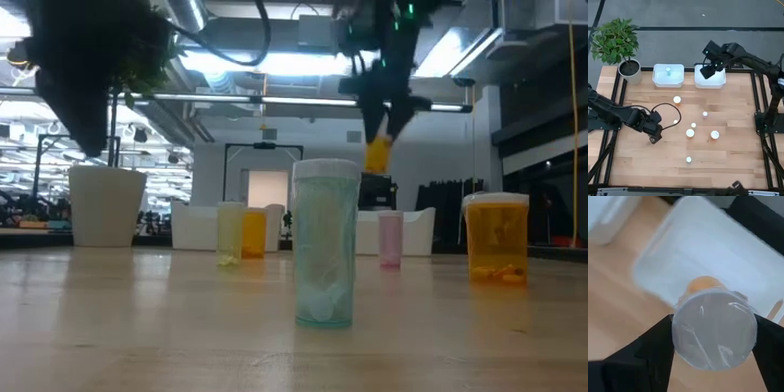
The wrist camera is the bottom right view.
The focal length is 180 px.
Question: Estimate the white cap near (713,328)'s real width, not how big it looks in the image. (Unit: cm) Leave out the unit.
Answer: 4

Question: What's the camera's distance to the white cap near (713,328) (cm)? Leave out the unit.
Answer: 9

